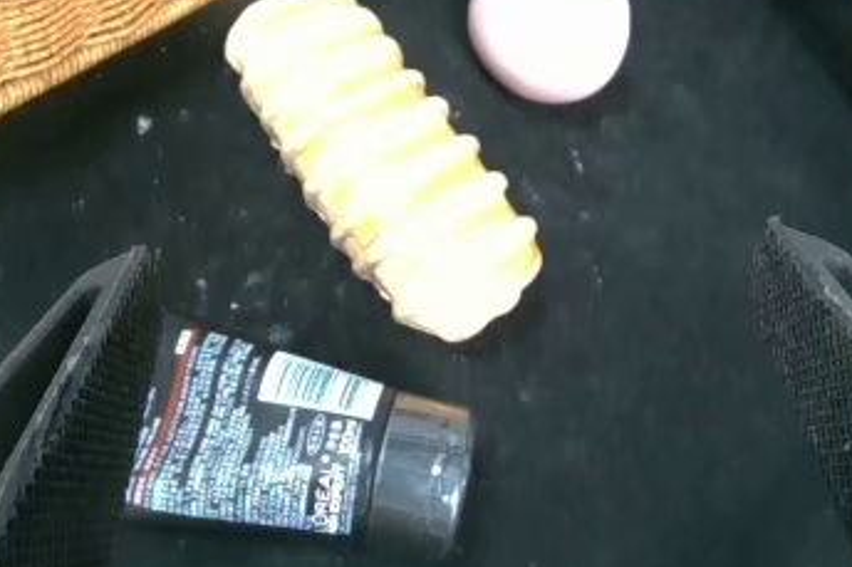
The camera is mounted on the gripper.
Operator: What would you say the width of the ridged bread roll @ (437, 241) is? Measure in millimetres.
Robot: about 63mm
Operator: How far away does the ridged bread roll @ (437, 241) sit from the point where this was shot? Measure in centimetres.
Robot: about 27.2cm
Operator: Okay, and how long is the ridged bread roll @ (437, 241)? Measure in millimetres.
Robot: about 143mm
